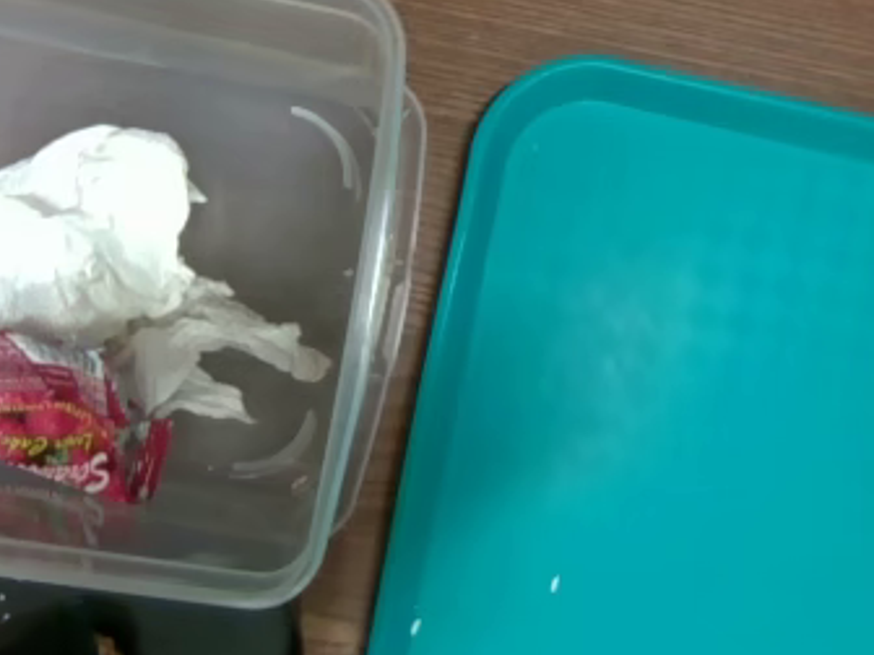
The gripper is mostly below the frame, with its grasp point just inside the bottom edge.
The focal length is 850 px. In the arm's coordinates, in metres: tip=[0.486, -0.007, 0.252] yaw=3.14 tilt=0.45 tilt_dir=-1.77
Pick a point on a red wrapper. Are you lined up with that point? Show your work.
Red wrapper: pixel (11, 396)
Where the gripper would land: (440, 421)
Gap right in the image ≈ -0.147 m
Gap up in the image ≈ 0.013 m
Image right, in the arm's axes = (cos(yaw), sin(yaw)) = (cos(3.14), sin(3.14)) = (-1.000, 0.002)
Image up, in the arm's axes = (-sin(yaw), cos(yaw)) = (-0.002, -1.000)
Move = gap right · image right + gap up · image up = -0.147 · (-1.000, 0.002) + 0.013 · (-0.002, -1.000) = (0.147, -0.013) m
Target = tip + move = (0.486, -0.007) + (0.147, -0.013) = (0.633, -0.020) m
Distance to move = √(0.147² + (-0.013)²) = 0.148 m
Lined up (within 0.02 m)? 0.148 ≥ 0.02, so no
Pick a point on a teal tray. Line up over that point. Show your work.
Teal tray: pixel (807, 315)
Where the gripper would land: (440, 421)
Gap right in the image ≈ 0.155 m
Gap up in the image ≈ 0.044 m
Image right, in the arm's axes = (cos(yaw), sin(yaw)) = (cos(3.14), sin(3.14)) = (-1.000, 0.002)
Image up, in the arm's axes = (-sin(yaw), cos(yaw)) = (-0.002, -1.000)
Move = gap right · image right + gap up · image up = 0.155 · (-1.000, 0.002) + 0.044 · (-0.002, -1.000) = (-0.155, -0.044) m
Target = tip + move = (0.486, -0.007) + (-0.155, -0.044) = (0.331, -0.051) m
Distance to move = √((-0.155)² + (-0.044)²) = 0.161 m
Lined up to begin with (within 0.02 m)? 0.161 ≥ 0.02, so no
